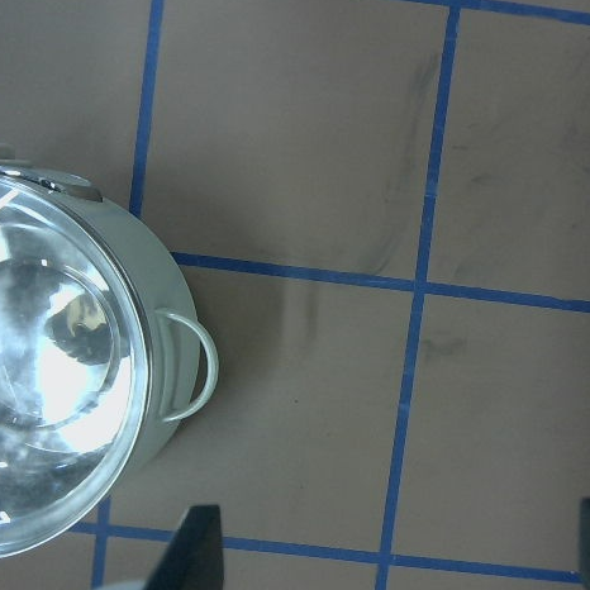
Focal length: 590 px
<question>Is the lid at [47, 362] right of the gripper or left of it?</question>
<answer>Left, that's it.</answer>
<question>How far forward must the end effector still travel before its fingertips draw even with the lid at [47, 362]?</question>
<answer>About 273mm.</answer>
